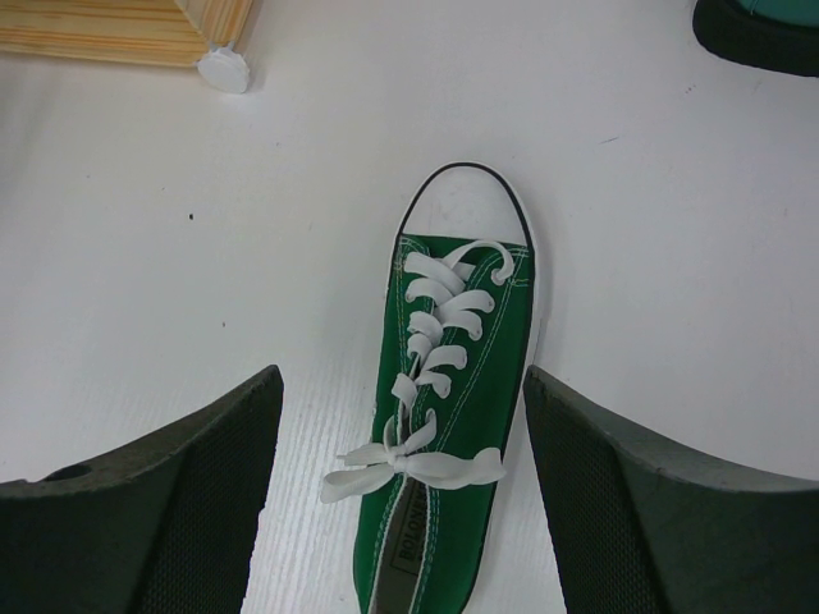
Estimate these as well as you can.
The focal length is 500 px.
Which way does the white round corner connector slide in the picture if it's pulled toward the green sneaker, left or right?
right
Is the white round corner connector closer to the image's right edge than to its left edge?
no
